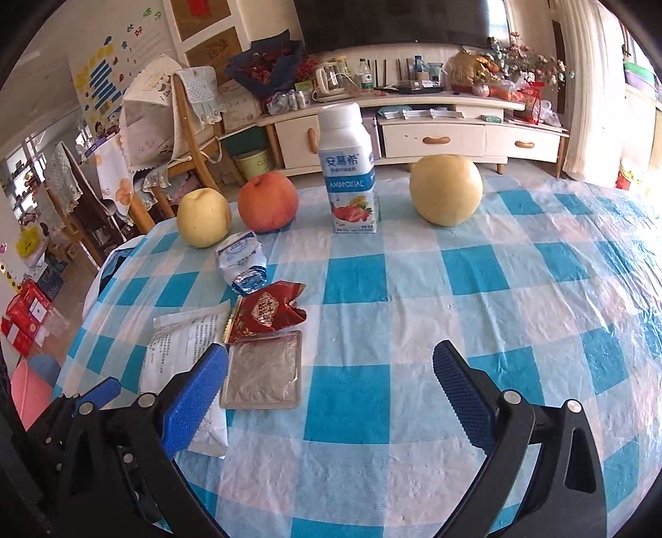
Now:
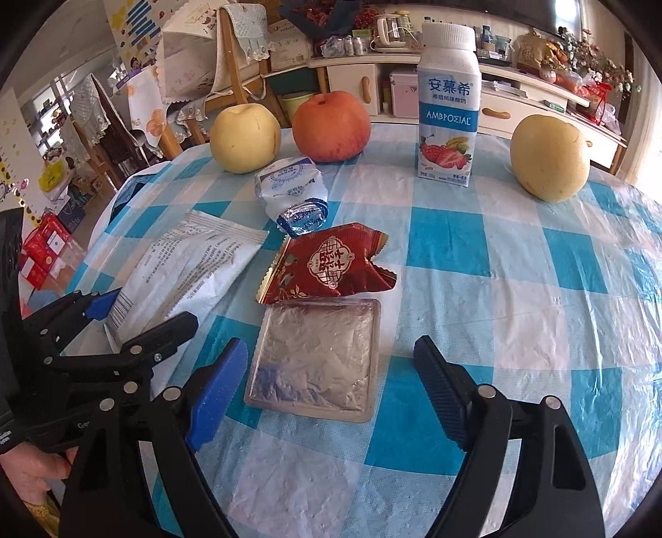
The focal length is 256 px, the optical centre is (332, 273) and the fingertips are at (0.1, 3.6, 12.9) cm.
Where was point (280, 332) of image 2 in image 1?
[240, 359]
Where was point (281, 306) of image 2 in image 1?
[239, 343]
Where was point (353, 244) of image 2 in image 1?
[277, 296]
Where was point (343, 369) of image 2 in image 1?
[280, 376]
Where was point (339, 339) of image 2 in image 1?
[276, 358]
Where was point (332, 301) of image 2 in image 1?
[270, 335]
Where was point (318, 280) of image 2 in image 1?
[259, 322]
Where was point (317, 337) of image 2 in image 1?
[263, 359]
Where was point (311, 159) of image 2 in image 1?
[254, 233]
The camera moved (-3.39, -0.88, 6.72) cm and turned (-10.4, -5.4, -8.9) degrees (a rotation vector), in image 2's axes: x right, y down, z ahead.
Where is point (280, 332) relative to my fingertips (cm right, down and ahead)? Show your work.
Same point in image 1: (240, 359)
Lens distortion: too large to triangulate
Estimated depth ≈ 13.0 cm
Right of the camera = (x - centre x) · depth / focal length = (280 - 332) · 13.0 / 256 = -2.6 cm
Down from the camera = (y - centre y) · depth / focal length = (332 - 273) · 13.0 / 256 = 3.0 cm
From the fingertips = (right, down, depth) - fingertips = (-2.6, 3.0, 13.0) - (0.1, 3.6, 12.9) = (-2.7, -0.6, 0.1) cm
Between the fingers? maybe
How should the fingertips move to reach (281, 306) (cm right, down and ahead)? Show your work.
Same point in image 1: (239, 343)
Lens distortion: too large to triangulate
Estimated depth ≈ 14.0 cm
Right of the camera = (x - centre x) · depth / focal length = (281 - 332) · 14.0 / 256 = -2.8 cm
Down from the camera = (y - centre y) · depth / focal length = (306 - 273) · 14.0 / 256 = 1.8 cm
From the fingertips = (right, down, depth) - fingertips = (-2.8, 1.8, 14.0) - (0.1, 3.6, 12.9) = (-2.9, -1.8, 1.1) cm
Between the fingers? no
